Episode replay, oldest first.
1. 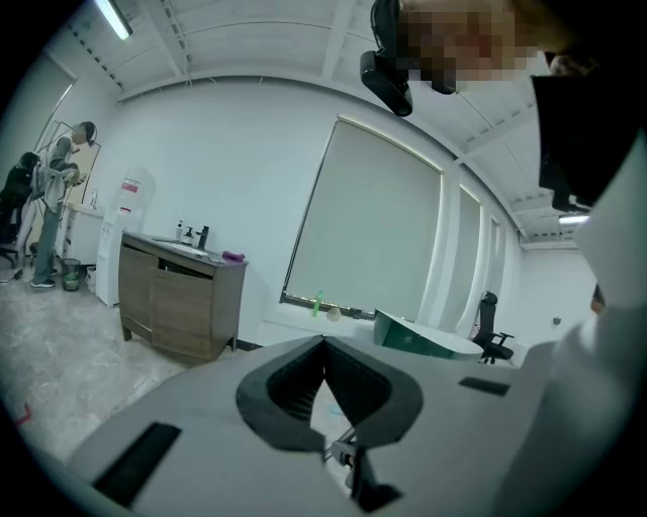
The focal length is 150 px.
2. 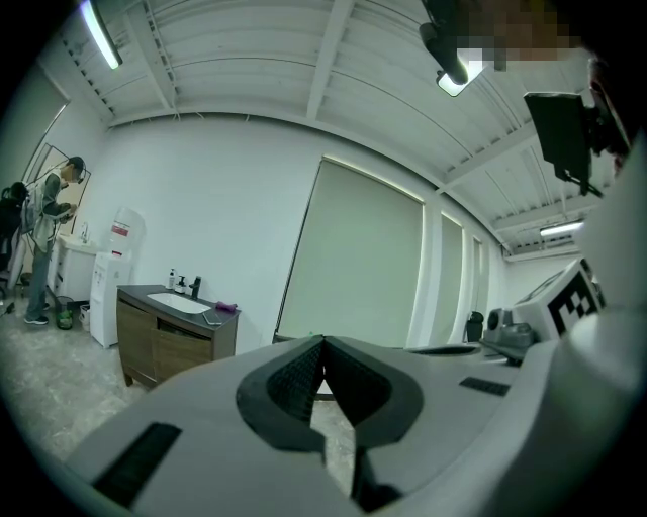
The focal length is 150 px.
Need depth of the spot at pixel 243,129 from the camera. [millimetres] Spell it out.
One thousand three hundred two millimetres.
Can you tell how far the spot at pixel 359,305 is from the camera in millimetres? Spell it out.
One thousand five hundred seventy-six millimetres.
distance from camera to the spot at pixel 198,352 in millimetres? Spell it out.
Six hundred twenty-two millimetres.
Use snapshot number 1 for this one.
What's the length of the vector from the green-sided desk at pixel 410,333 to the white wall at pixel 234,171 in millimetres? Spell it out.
One thousand seven hundred forty-one millimetres.
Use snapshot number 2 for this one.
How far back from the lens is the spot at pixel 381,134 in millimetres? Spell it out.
One thousand four hundred fifty-five millimetres.
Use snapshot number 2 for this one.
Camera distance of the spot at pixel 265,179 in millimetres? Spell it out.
One thousand three hundred three millimetres.
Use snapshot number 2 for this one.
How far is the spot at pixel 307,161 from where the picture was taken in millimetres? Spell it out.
One thousand four hundred twenty-eight millimetres.
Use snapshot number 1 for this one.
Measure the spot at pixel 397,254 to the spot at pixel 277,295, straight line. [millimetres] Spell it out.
One thousand two hundred sixty-three millimetres.
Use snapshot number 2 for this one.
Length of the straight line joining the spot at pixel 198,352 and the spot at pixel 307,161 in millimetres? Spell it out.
One thousand eight hundred sixteen millimetres.
